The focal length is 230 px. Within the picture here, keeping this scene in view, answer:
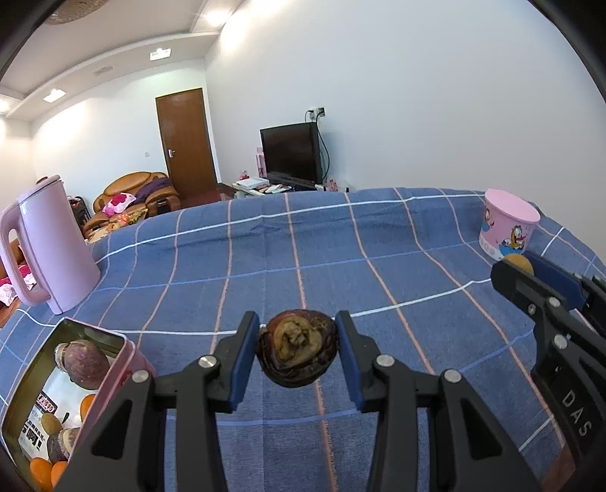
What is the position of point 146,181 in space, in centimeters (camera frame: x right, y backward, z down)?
(-231.4, -289.7, -120.5)

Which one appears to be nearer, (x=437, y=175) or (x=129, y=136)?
(x=437, y=175)

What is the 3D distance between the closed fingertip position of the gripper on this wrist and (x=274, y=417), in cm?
7.6

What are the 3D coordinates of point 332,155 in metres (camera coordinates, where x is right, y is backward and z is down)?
(0.254, -1.497, -0.723)

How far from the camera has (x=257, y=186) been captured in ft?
6.49

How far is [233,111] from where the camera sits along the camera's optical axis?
2544mm

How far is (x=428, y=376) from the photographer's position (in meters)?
0.07

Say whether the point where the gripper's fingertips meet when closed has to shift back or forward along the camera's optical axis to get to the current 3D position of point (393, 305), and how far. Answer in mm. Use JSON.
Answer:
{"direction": "forward", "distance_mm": 81}

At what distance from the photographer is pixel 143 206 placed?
247.1 centimetres

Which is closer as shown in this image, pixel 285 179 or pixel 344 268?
pixel 344 268

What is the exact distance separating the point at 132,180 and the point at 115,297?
3.65 metres

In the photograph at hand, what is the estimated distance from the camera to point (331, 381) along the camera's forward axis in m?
0.15

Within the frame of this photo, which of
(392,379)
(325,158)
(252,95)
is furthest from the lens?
(252,95)

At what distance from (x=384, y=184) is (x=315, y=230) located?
3.644 feet

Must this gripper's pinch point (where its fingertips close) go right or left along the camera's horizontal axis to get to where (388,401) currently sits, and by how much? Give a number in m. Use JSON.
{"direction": "right", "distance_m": 0.028}

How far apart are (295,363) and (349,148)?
1.50 metres

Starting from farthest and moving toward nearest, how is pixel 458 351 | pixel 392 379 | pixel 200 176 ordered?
pixel 200 176 > pixel 458 351 > pixel 392 379

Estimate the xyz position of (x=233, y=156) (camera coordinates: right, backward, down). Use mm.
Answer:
(-933, -3096, -1506)

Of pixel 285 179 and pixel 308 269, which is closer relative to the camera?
pixel 308 269

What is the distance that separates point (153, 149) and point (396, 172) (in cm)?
384.2

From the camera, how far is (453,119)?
71.2 centimetres

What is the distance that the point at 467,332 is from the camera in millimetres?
161

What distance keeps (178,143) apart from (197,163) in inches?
21.67

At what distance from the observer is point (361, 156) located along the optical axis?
1.29 meters

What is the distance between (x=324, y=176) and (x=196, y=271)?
1.51 meters

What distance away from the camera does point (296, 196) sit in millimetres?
339

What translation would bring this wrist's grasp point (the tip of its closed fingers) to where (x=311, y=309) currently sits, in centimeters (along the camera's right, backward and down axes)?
(1.5, -9.3, 1.4)
